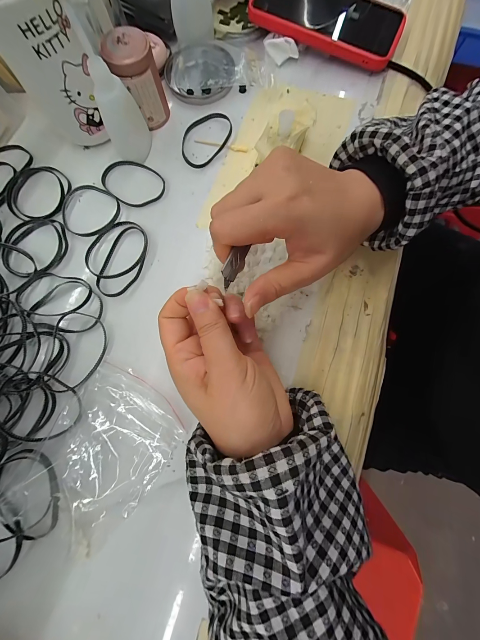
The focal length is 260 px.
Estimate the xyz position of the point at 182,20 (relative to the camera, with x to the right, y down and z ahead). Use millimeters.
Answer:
(-64, -333, 277)

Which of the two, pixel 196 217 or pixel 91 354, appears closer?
pixel 91 354

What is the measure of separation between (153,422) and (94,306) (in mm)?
121

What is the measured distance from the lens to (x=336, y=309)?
0.233 metres

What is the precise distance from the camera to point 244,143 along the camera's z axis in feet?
0.891

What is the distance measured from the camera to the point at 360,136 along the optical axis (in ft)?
0.596

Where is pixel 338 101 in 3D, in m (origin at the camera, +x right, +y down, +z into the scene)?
(0.110, -0.244, 0.279)

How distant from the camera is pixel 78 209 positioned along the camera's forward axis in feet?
0.873

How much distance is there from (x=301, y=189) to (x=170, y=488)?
9.47 inches

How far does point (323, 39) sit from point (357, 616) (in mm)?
491

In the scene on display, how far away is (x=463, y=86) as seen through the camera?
781 mm

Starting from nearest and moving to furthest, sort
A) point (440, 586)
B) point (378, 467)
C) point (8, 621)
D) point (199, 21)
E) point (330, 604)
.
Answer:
point (330, 604) < point (8, 621) < point (199, 21) < point (378, 467) < point (440, 586)

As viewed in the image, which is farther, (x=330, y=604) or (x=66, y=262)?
(x=66, y=262)

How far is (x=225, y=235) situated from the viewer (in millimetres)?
156

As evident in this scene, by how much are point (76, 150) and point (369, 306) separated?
0.351 metres

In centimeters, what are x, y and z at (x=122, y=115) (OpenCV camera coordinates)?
(-11.0, -19.1, 23.5)

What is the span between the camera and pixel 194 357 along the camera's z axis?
0.169 m

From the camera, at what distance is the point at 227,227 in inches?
6.05

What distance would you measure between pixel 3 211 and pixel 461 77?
121.3 centimetres

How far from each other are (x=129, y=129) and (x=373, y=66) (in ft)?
0.903

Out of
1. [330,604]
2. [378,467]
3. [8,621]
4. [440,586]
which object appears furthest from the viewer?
[440,586]

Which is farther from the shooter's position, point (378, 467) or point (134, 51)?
point (378, 467)

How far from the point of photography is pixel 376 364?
22.1 centimetres
